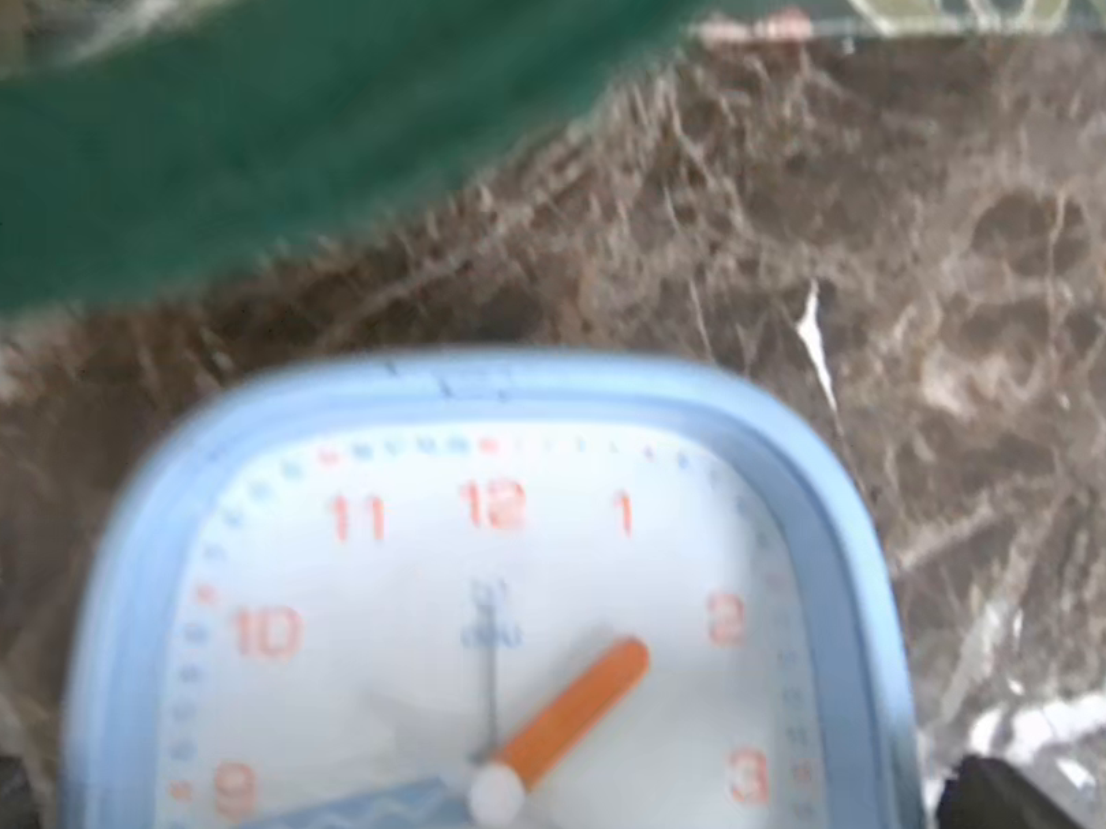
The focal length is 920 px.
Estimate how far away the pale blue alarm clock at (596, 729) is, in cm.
9.5
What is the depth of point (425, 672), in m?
0.099
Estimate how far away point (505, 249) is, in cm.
14.7
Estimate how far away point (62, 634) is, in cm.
13.1
